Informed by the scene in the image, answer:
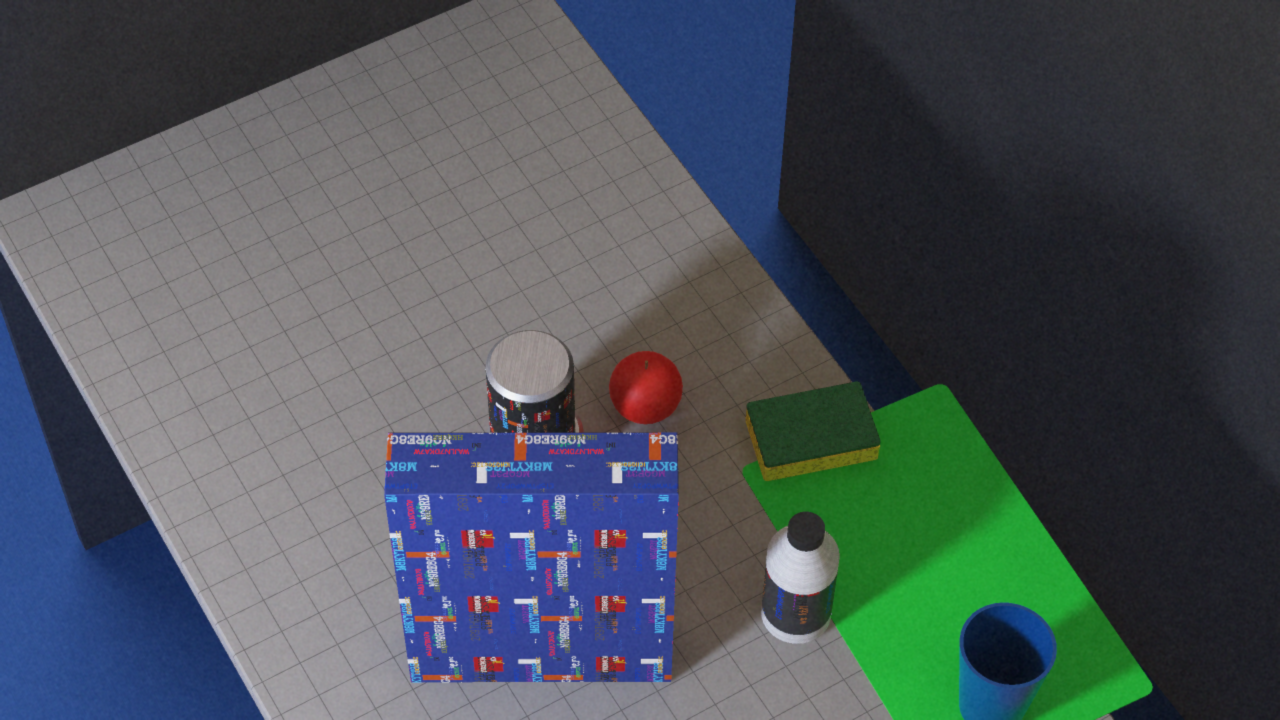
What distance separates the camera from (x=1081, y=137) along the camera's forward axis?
2413 millimetres

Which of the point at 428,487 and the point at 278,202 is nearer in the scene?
the point at 428,487

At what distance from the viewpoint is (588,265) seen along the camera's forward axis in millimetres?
2330

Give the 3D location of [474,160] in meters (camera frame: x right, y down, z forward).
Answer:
(-0.159, -0.192, 2.401)

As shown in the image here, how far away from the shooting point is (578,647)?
2.030 meters

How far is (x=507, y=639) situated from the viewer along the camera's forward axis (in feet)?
6.622

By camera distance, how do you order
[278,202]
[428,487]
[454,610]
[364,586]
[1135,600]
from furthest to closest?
[1135,600] → [278,202] → [364,586] → [454,610] → [428,487]

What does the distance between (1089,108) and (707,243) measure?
388 millimetres

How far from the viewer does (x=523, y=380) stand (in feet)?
6.820

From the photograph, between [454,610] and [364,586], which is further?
[364,586]

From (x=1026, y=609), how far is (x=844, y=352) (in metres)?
1.062

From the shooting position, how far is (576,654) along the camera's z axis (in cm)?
204.0

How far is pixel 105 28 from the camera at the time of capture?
227.5 cm

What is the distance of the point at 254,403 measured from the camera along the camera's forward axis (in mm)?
2238

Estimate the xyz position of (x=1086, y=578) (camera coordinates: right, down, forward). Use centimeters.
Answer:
(50.6, 24.8, 282.8)

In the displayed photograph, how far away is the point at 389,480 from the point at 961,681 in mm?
507

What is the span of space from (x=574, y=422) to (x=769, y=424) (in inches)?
6.89
